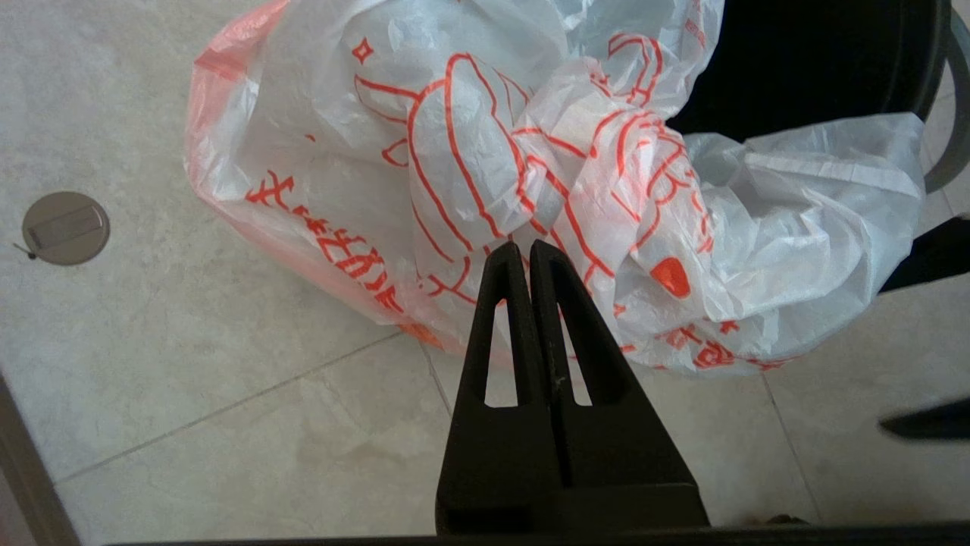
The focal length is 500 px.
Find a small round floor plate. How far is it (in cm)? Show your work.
Pixel: (65, 221)
Opposite edges: (65, 192), (65, 265)
Apparent size = 265 - 192 = 73 px
Actual size ~ 6.0 cm
Distance from the camera = focal length * actual size / apparent size = 500 * 6.0 / 73 = 41.1 cm
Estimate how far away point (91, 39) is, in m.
0.41
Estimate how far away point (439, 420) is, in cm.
44.7
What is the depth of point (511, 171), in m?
0.15
